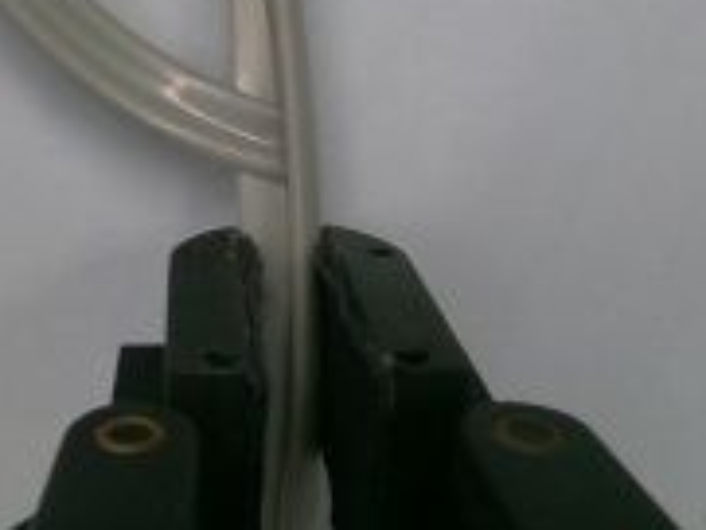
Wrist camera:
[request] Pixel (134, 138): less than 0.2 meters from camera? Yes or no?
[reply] Yes
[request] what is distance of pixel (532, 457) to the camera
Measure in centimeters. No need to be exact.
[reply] The depth is 7 centimeters.
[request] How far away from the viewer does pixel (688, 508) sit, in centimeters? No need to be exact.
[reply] Estimated at 12 centimeters.
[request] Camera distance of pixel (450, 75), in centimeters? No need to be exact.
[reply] I'd estimate 12 centimeters.
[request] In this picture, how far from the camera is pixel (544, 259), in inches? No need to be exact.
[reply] The depth is 5 inches.
